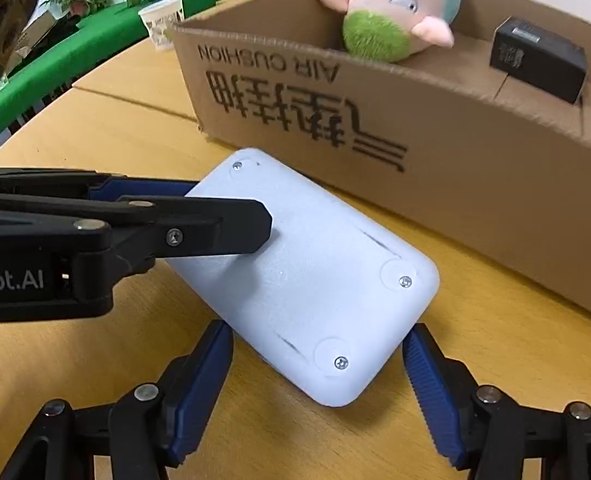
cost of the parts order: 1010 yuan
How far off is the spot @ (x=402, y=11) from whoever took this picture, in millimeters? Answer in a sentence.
From where the picture was taken, the spot @ (x=402, y=11) is about 227mm away.
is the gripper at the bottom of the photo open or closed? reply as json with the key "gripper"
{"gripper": "open"}
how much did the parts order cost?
1010 yuan
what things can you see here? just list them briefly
white object with screws, cardboard box, plush toy, small black box, paper cup, black gripper parts
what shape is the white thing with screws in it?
it's a rectangle with rounded corners.
